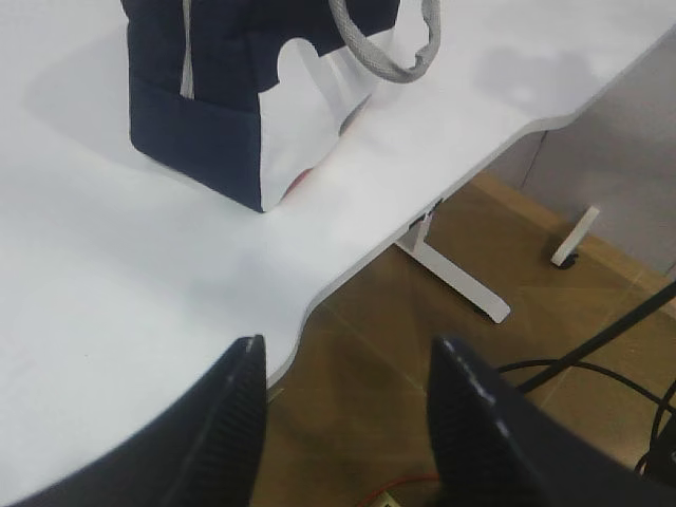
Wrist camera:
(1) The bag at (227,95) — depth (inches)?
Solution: 14.5
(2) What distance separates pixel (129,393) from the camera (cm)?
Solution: 34.3
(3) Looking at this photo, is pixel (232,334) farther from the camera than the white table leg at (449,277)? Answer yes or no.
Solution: No
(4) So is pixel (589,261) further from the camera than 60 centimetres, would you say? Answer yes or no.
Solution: Yes
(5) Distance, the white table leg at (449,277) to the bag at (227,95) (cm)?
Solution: 110.4
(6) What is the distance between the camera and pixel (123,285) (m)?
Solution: 0.393
